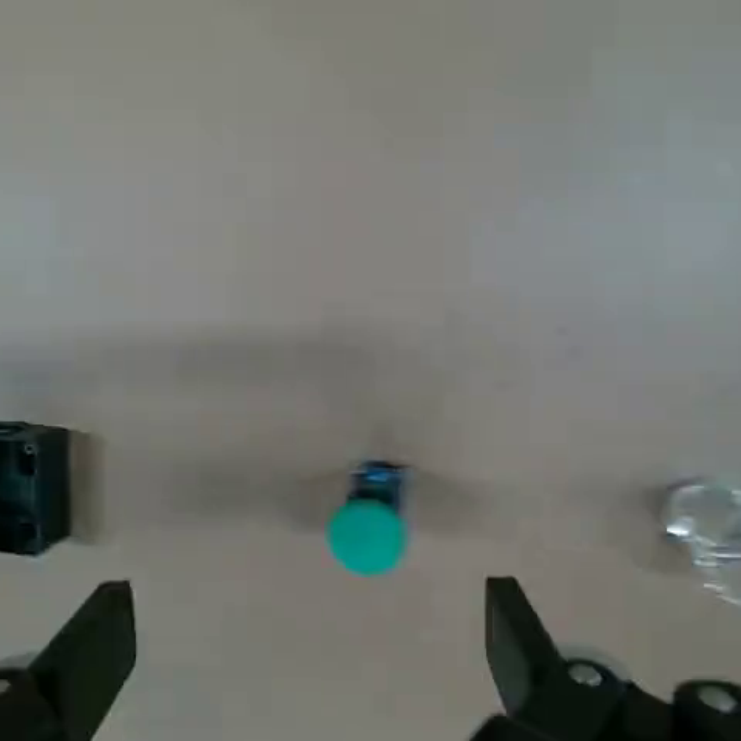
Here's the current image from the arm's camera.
If I put my fingers on the left side of the green button at (x=368, y=533), from the camera's view, are they between the green button at (x=368, y=533) and the black block at (x=3, y=482)?

yes

Suppose the green button at (x=368, y=533) leans over sideways onto the black block at (x=3, y=482). Which side of the green button at (x=368, y=533) should be propped, right or left, camera's view?

left

If your backpack had only a little room left, which would be harder to squeeze in: the green button at (x=368, y=533) or the black block at (x=3, y=482)?

the black block

